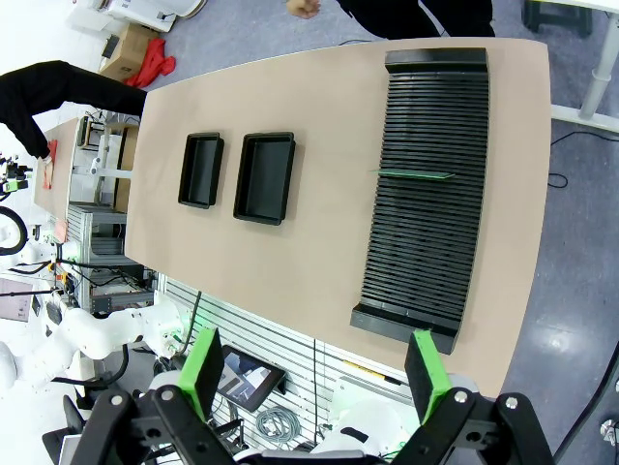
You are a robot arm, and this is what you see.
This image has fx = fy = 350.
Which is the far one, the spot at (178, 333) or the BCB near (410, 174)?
The spot at (178, 333)
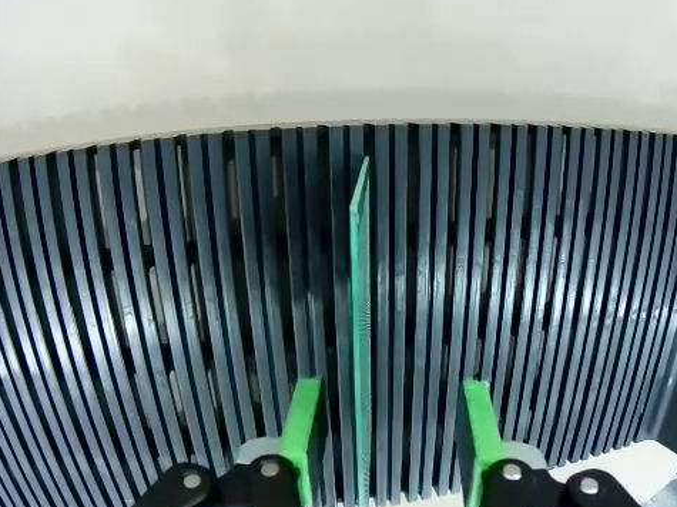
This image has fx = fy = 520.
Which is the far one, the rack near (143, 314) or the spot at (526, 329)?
The spot at (526, 329)
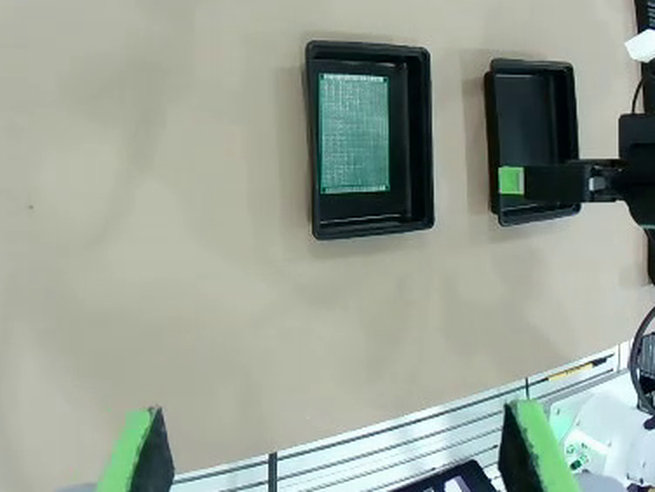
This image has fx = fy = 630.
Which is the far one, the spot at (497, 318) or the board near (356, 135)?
The spot at (497, 318)
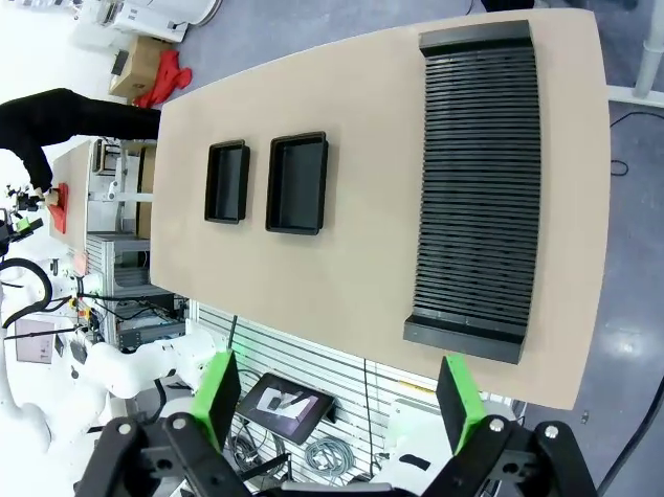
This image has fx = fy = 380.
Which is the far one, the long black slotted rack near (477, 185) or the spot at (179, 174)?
The spot at (179, 174)
